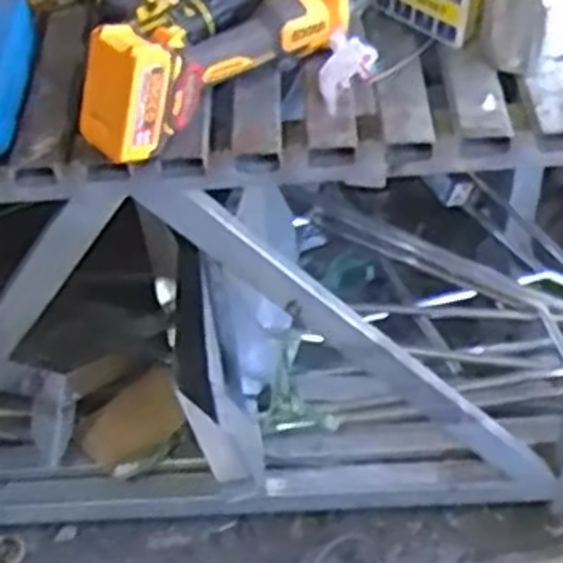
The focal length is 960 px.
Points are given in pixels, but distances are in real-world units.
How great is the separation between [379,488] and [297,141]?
0.678 meters

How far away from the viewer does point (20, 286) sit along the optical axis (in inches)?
44.17

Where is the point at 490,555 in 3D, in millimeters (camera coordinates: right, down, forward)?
(345, 455, 1559)

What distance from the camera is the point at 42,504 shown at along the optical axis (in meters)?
1.501

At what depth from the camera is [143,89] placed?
2.988 ft

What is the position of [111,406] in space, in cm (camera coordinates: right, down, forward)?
(-28.8, 21.3, 160.7)

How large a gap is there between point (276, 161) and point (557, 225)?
114.0 cm

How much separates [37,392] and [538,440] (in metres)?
0.774

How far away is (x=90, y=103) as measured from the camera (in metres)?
0.928

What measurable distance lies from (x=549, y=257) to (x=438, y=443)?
1.759 ft

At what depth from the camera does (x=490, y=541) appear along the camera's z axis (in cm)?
158.2

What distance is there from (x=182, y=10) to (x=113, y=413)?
0.758m

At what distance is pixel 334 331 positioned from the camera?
120.9cm

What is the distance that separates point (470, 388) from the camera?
4.946 ft

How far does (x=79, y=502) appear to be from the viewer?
1515mm

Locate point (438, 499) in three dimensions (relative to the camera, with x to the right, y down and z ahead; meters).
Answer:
(0.248, 0.345, 1.491)

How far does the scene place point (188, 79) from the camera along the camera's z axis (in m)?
0.939

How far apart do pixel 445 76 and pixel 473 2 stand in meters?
0.083
